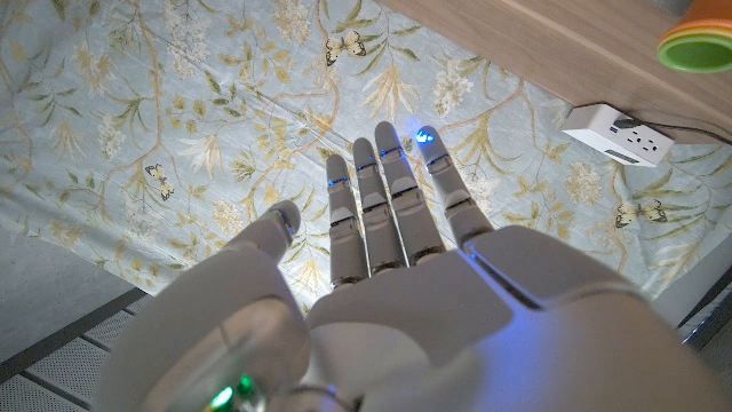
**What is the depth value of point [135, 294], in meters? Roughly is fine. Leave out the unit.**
1.50

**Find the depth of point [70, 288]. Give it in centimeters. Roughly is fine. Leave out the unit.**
114

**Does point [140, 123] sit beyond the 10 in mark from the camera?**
yes

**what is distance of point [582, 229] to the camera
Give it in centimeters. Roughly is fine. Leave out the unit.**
54

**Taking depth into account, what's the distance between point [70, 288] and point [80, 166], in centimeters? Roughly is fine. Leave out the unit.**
88

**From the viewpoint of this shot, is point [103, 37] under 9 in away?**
no

